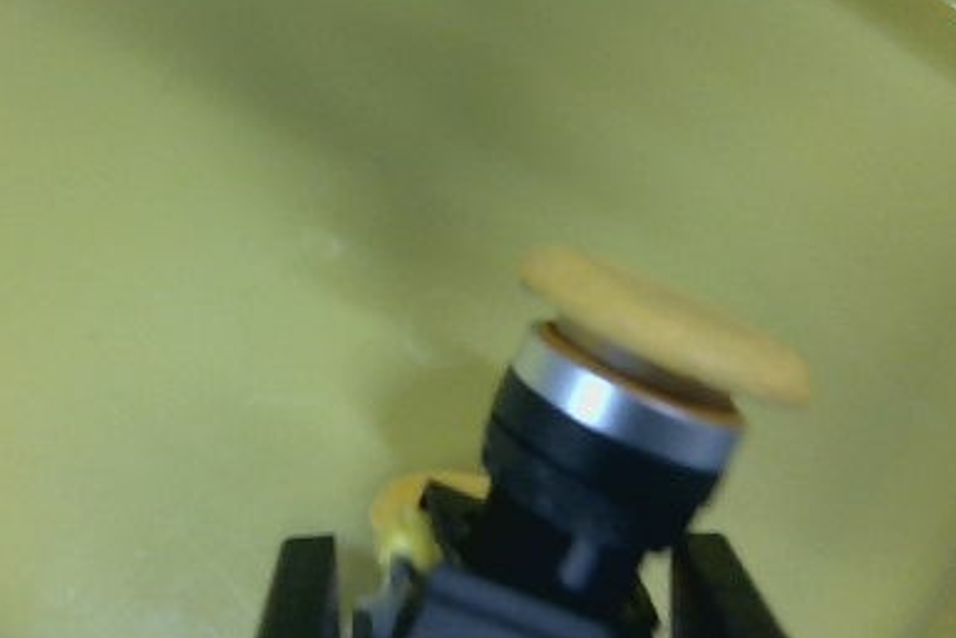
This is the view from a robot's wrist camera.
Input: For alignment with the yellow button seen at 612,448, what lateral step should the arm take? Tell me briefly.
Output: 0.4 inches to the right, more or less.
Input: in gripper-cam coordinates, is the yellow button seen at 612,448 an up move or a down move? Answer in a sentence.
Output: Nudge it up.
